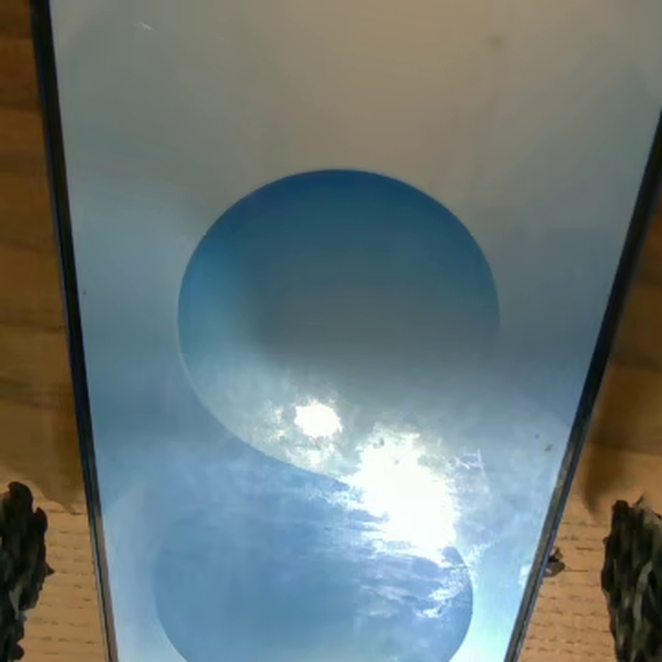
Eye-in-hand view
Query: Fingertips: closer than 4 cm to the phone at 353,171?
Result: no
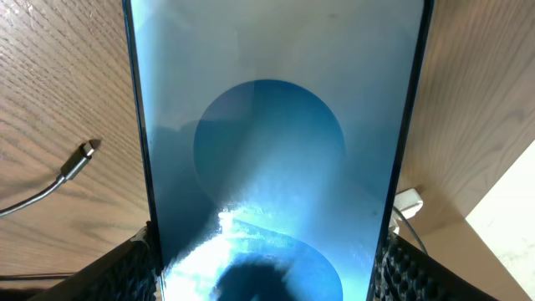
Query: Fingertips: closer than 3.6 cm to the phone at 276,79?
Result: no
